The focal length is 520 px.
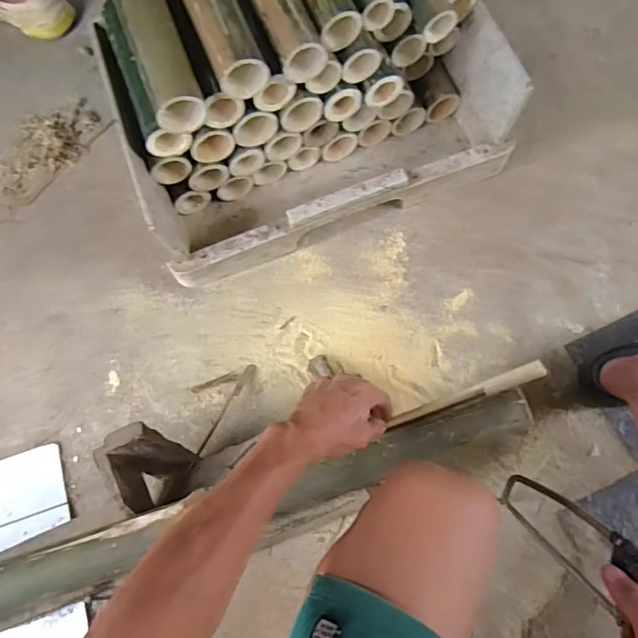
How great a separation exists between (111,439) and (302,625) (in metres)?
0.346

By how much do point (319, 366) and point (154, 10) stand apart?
1.766 ft

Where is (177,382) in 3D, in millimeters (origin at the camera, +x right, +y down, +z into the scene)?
(-230, 105, 844)

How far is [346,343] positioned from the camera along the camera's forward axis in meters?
0.860

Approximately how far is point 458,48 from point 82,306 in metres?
0.767

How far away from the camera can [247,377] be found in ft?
2.743

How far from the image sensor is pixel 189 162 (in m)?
0.821

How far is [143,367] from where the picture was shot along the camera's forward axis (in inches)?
33.68

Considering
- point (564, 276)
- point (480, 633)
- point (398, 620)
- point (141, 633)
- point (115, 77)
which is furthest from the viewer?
point (564, 276)

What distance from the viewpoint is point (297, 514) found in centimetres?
67.7

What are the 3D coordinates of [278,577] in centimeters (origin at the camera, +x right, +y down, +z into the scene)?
(-6.0, 38.7, 75.2)

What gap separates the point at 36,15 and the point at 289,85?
1.998 feet

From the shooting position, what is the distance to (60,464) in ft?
2.662

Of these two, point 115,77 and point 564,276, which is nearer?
point 115,77

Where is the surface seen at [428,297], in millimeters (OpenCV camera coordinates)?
(184, -33, 881)

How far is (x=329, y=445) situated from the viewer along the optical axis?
494mm

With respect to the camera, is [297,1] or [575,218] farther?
[575,218]

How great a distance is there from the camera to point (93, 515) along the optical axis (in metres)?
0.747

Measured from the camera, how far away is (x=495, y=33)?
83.0 centimetres

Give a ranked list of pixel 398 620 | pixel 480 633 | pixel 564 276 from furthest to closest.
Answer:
pixel 564 276, pixel 480 633, pixel 398 620

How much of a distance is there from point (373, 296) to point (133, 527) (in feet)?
1.664

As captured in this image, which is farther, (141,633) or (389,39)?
(389,39)

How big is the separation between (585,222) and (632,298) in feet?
0.518
